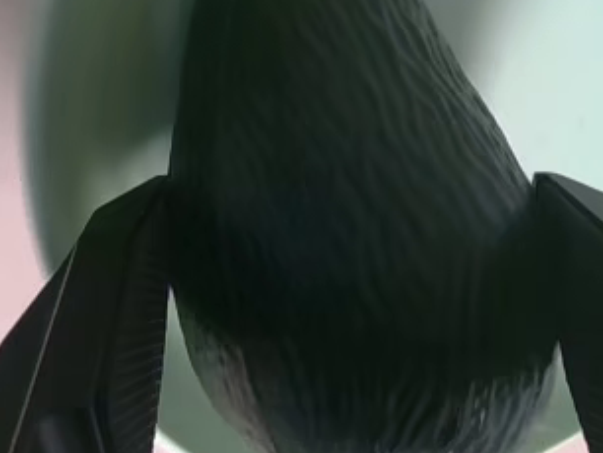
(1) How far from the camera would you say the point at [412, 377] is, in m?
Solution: Around 0.102 metres.
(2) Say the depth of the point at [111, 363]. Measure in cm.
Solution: Around 8.5 centimetres.
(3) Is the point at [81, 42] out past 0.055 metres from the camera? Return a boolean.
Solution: True
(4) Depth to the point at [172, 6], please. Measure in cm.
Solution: Around 12.9 centimetres.
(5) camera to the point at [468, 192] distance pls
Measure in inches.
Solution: Around 4.1 inches.
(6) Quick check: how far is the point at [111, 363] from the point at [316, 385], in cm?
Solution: Around 3.0 centimetres.
